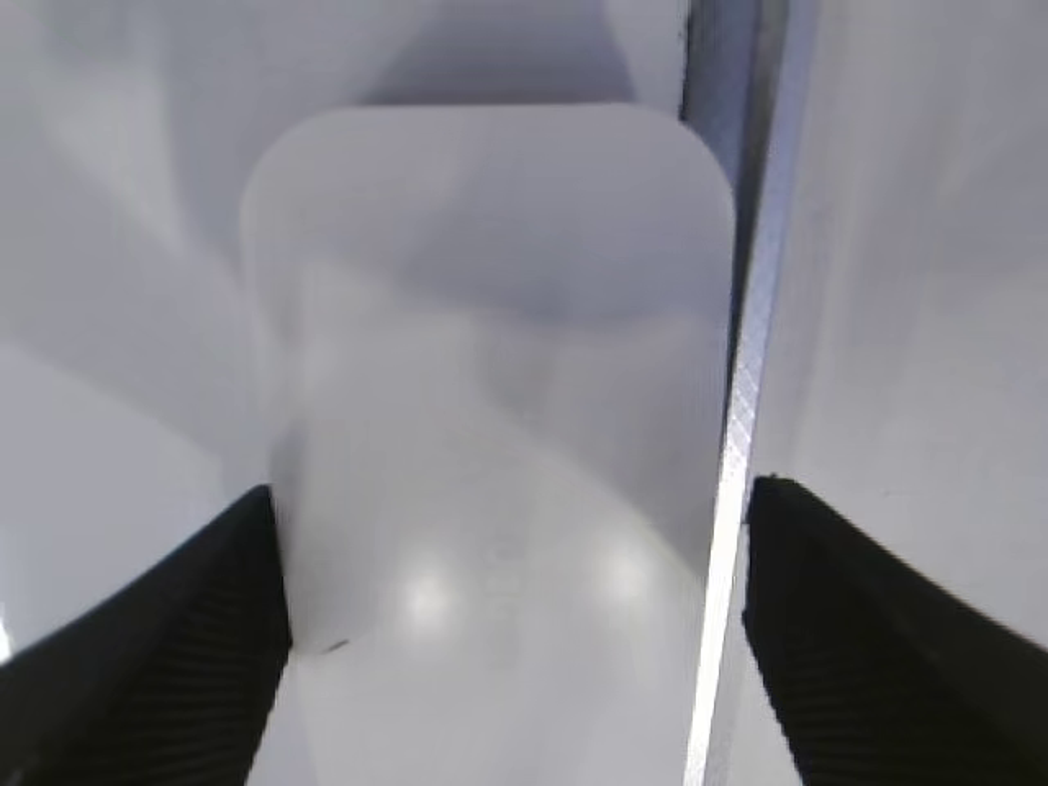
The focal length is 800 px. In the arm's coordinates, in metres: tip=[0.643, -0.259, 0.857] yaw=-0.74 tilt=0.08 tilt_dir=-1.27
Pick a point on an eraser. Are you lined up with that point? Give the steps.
Eraser: at (493, 426)
Where the gripper would land: (519, 532)
Gap right in the image ≈ -0.004 m
Gap up in the image ≈ 0.021 m
Image right, in the arm's axes = (cos(yaw), sin(yaw)) = (cos(-0.74), sin(-0.74)) = (0.738, -0.674)
Image up, in the arm's axes = (-sin(yaw), cos(yaw)) = (0.674, 0.738)
Move = gap right * image right + gap up * image up = -0.004 * (0.738, -0.674) + 0.021 * (0.674, 0.738) = (0.011, 0.018) m
Target = tip + move = (0.643, -0.259) + (0.011, 0.018) = (0.654, -0.241) m
Length of the move = sqrt(0.011^2 + 0.018^2) = 0.021 m
Lined up (within 0.02 m)? 0.021 >= 0.02, so no
